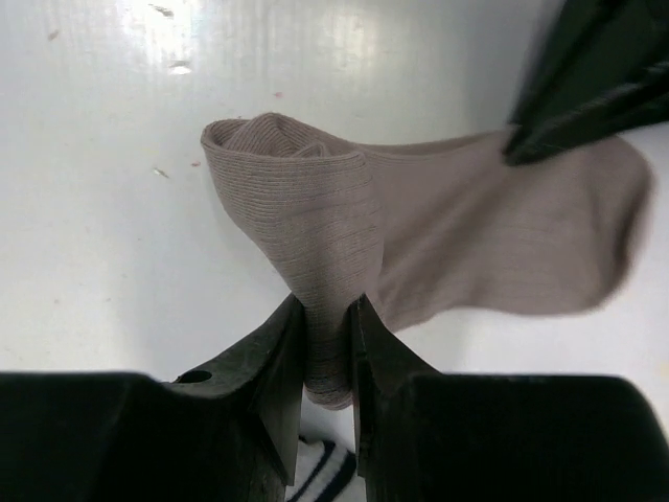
Of the two, the point at (277,366) and the point at (52,369), the farther is the point at (52,369).
The point at (138,361) lies at roughly 18.9cm from the camera.
Measured from the camera, the farther of the point at (246,391) and the point at (633,301) is the point at (633,301).
The camera is separated from the point at (118,76) by 15.3cm.
In the real scene, the point at (277,366) and the point at (52,369) are separated by 15.8cm, point to point.
The point at (246,391) and the point at (48,242) are 15.1cm apart.
The range from the camera to the point at (48,242) is 16.8cm.
